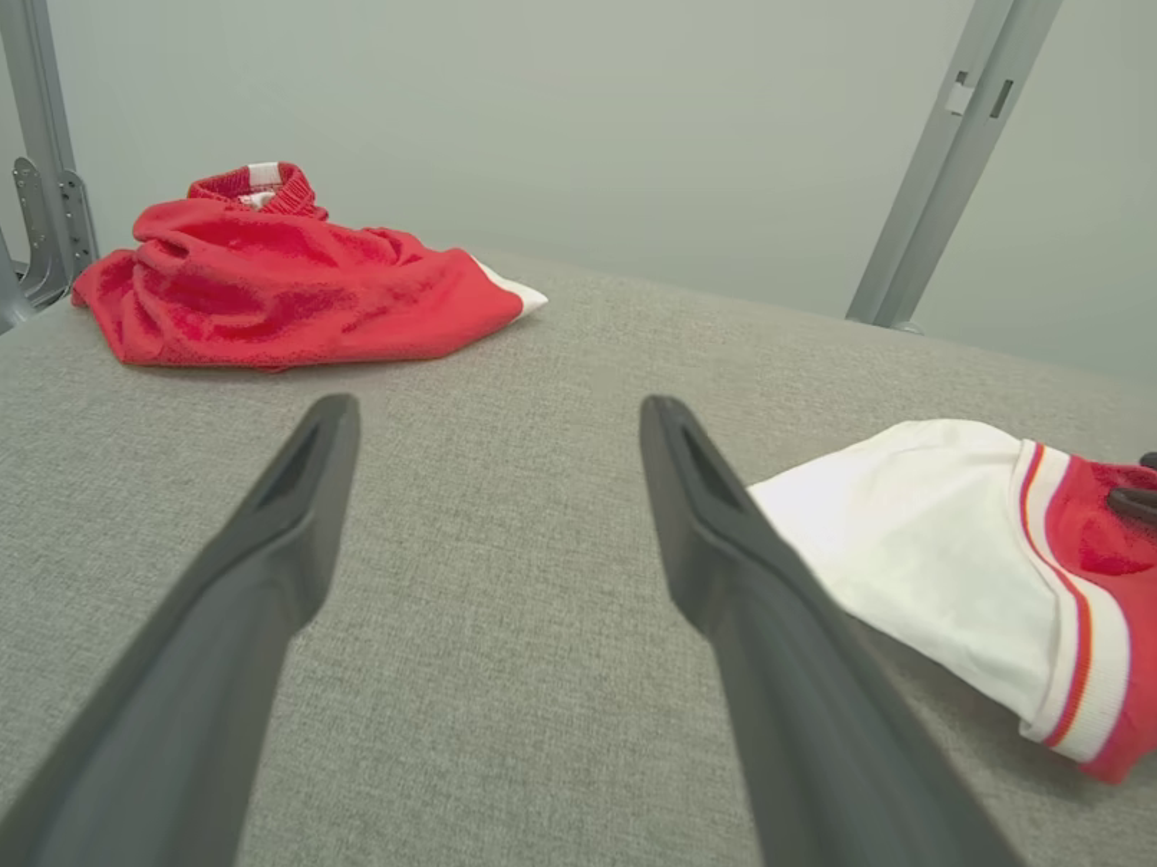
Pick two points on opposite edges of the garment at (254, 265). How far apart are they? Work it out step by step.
Actual span ≈ 20.5 cm
Edge pixels: (92, 265), (481, 265)
Span in pixels = 481 - 92 = 389 px
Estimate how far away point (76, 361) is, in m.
0.322
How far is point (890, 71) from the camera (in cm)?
55.1
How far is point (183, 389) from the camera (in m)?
0.310
